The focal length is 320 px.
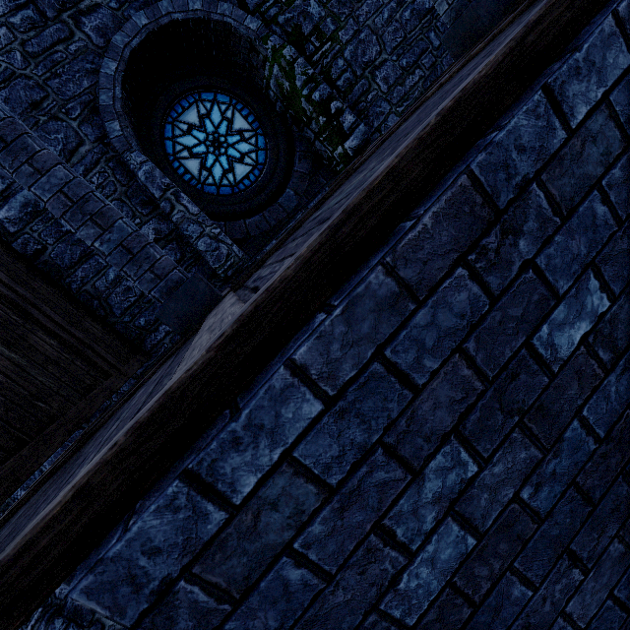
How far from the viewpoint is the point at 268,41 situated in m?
5.41

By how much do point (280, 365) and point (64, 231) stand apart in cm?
591

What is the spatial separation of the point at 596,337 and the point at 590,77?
85 cm

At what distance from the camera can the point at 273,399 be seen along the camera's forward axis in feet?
2.69

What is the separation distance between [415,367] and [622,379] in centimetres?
89

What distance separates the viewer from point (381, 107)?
6.23 meters

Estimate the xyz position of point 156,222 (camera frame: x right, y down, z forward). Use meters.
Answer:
(-2.70, -1.56, 5.35)

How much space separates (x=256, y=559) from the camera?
850 millimetres

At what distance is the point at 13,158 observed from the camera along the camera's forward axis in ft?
8.39

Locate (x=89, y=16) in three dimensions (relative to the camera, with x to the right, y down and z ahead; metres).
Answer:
(-3.46, -4.58, 4.83)

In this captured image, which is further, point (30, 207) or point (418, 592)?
point (30, 207)

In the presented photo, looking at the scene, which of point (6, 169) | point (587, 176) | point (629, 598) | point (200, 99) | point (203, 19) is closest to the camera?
point (587, 176)

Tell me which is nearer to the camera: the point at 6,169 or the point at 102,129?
the point at 6,169

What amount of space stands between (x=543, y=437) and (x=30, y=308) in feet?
16.3

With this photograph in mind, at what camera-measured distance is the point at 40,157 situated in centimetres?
261

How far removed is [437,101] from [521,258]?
1389 mm

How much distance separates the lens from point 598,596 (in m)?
1.26

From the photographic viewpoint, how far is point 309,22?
225 inches

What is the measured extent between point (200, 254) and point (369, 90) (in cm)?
456

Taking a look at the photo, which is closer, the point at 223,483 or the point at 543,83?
the point at 223,483

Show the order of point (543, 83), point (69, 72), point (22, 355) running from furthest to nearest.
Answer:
point (69, 72) → point (22, 355) → point (543, 83)

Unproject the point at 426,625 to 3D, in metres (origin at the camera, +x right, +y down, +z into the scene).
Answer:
(0.37, 1.02, 1.03)

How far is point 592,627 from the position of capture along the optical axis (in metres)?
1.27
